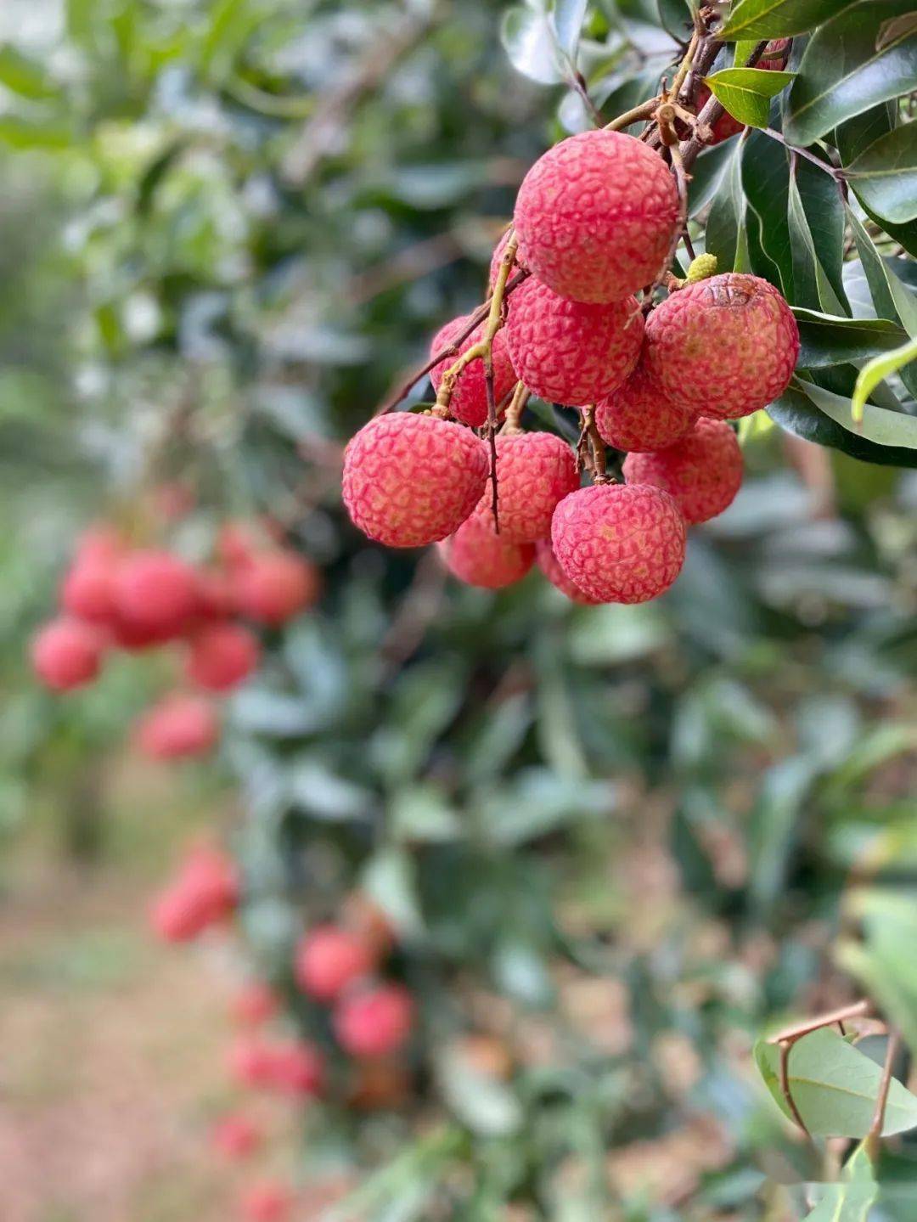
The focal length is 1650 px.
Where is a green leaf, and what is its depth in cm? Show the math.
Location: (842, 337)
Edge pixels: (800, 339), (905, 337)
Apparent size = √((905 − 800)² + (339 − 337)²) = 105 px
Physical size ≈ 2.2 cm
Depth = focal length × physical size / apparent size = 1650 × 2.2 / 105 = 34.6 cm
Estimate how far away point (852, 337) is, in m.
0.348
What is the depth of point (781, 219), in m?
0.367
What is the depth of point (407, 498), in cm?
34.7
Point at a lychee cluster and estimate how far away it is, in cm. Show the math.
Location: (593, 372)
Edge pixels: (464, 581), (677, 192)
Apparent size = √((677 − 464)² + (581 − 192)²) = 443 px
Physical size ≈ 9.3 cm
Depth = focal length × physical size / apparent size = 1650 × 9.3 / 443 = 34.6 cm
